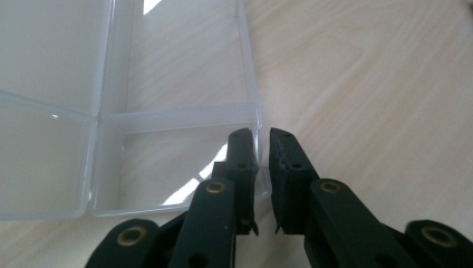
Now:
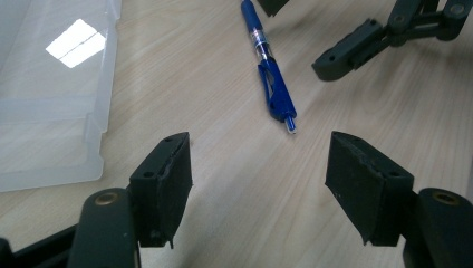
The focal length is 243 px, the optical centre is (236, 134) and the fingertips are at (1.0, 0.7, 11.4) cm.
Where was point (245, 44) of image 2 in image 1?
[460, 88]
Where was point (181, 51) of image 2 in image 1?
[373, 99]
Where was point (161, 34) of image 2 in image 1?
[341, 68]
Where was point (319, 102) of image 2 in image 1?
out of view
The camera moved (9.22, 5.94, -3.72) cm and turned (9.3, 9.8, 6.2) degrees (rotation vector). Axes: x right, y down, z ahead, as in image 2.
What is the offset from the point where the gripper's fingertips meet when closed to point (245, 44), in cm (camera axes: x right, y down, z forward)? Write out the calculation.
Match in image 1: (460, 88)
Lens distortion: small
Corrected for the turn = (460, 88) rotated by (-9.3, -9.8, -6.2) degrees = (386, 113)
Shift in x = 386 - 245 = 141 px
Pixels from centre = 386 - 236 = 150 px
Depth = (focal length × move right - pixels from centre × move ahead) / shift = (243 × 9.22 - 150 × (-3.72)) / 141 = (2240.46 - (-558)) / 141 = 2798.46 / 141 = 19.8 cm
Right of the camera = (x - centre x) × depth / focal length = (245 - 236) × 19.8 / 243 = 0.7 cm
Down from the camera = (y - centre y) × depth / focal length = (44 - 134) × 19.8 / 243 = -7.3 cm
Offset = (right, down, depth) - fingertips = (0.7, -7.3, 19.8) - (1.0, 0.7, 11.4) = (-0.3, -8.0, 8.4) cm
Would the fingertips close on that exact spot? no
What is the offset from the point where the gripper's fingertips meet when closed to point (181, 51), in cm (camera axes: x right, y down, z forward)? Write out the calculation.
Match in image 1: (373, 99)
Lens distortion: small
Corrected for the turn = (373, 99) rotated by (-9.3, -9.8, -6.2) degrees = (319, 129)
Shift in x = 319 - 181 = 138 px
Pixels from centre = 319 - 236 = 83 px
Depth = (focal length × move right - pixels from centre × move ahead) / shift = (243 × 9.22 - 83 × (-3.72)) / 138 = (2240.46 - (-308.76)) / 138 = 2549.22 / 138 = 18.5 cm
Right of the camera = (x - centre x) × depth / focal length = (181 - 236) × 18.5 / 243 = -4.2 cm
Down from the camera = (y - centre y) × depth / focal length = (51 - 134) × 18.5 / 243 = -6.3 cm
Offset = (right, down, depth) - fingertips = (-4.2, -6.3, 18.5) - (1.0, 0.7, 11.4) = (-5.2, -7.0, 7.1) cm
Would the fingertips close on that exact spot? no
